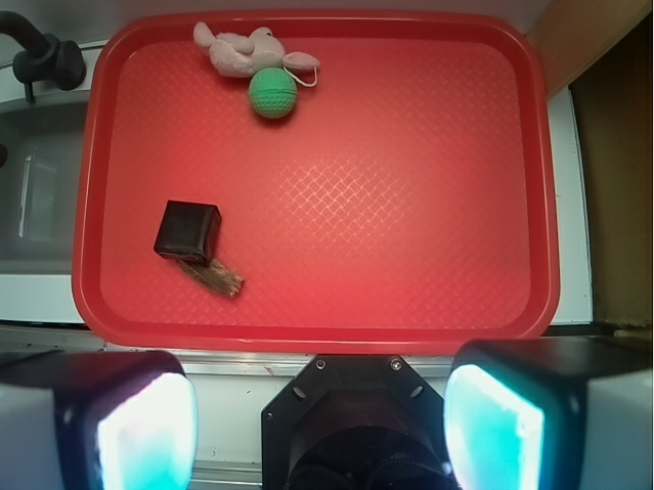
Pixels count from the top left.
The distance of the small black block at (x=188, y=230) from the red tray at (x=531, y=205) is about 30 centimeters.
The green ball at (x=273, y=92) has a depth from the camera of 29 centimeters.
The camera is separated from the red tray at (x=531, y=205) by 30 centimeters.
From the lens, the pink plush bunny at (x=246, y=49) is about 29 centimeters away.
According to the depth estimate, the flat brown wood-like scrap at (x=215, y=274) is 28 centimeters from the camera.
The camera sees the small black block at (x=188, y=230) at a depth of 27 centimeters.
